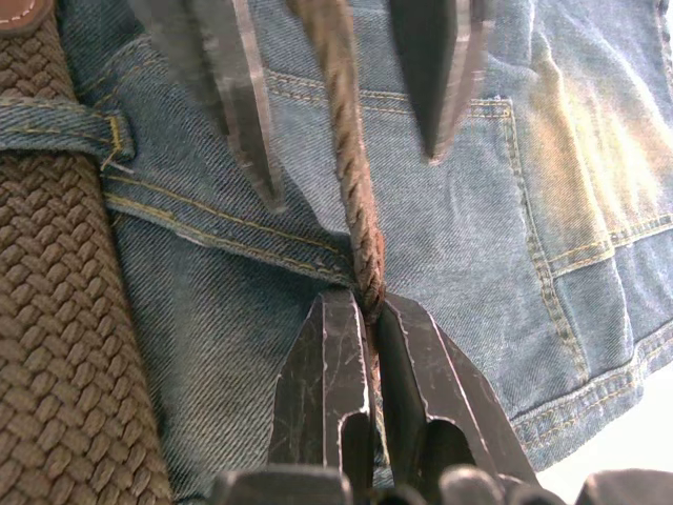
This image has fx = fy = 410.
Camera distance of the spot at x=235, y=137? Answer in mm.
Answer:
77 millimetres
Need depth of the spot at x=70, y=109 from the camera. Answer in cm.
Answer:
10.3 centimetres
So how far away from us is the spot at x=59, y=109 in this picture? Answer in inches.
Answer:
4.0 inches
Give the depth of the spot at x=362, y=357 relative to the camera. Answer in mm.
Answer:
68 millimetres
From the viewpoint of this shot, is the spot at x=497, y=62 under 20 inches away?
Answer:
yep
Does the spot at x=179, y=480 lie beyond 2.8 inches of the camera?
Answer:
yep
